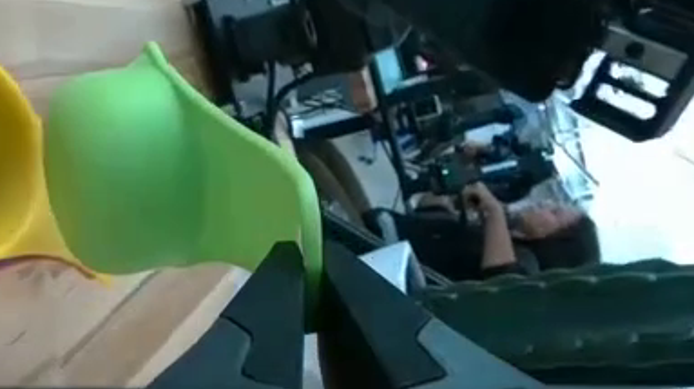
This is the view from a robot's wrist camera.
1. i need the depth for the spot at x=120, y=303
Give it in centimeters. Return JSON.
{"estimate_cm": 32.7}
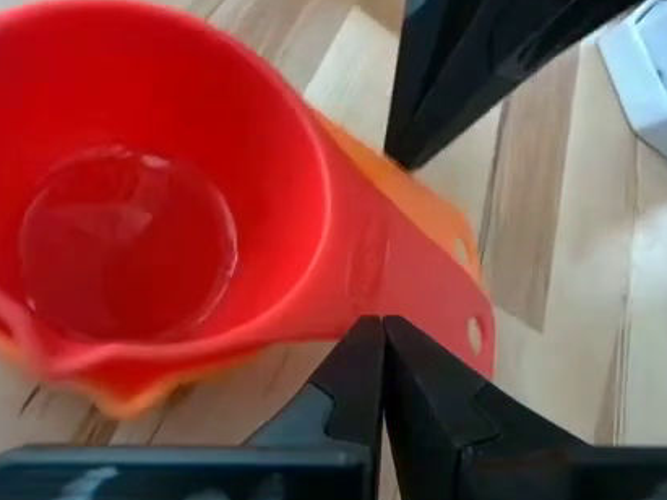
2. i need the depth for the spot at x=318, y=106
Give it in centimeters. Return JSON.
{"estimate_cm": 20.5}
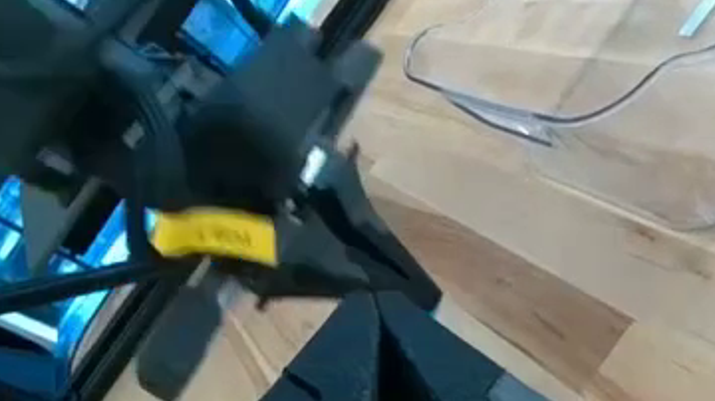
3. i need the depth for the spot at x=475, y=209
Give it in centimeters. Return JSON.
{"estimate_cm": 42.8}
